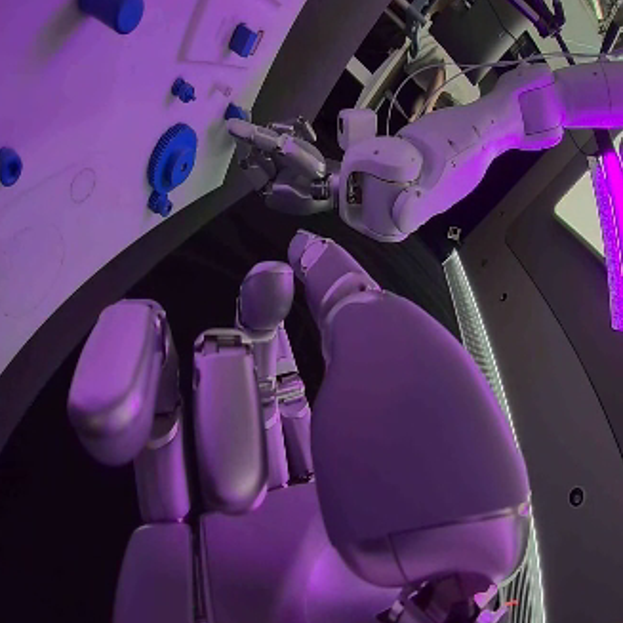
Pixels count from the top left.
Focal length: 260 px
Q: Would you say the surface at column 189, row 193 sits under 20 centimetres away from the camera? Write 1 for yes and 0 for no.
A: 0
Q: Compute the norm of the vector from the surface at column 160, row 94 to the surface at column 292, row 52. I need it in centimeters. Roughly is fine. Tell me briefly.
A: Looks like 23 centimetres.
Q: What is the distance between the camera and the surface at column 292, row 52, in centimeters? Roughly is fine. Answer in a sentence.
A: The surface at column 292, row 52 sits about 30 centimetres away.
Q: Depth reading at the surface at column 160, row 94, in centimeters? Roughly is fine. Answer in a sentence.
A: That's 16 centimetres.
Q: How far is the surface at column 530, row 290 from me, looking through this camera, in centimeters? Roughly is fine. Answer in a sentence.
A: It's 151 centimetres away.
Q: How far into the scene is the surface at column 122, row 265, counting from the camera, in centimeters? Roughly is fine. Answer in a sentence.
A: I'd estimate 26 centimetres.
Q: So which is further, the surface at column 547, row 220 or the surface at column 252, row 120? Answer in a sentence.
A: I think the surface at column 547, row 220.
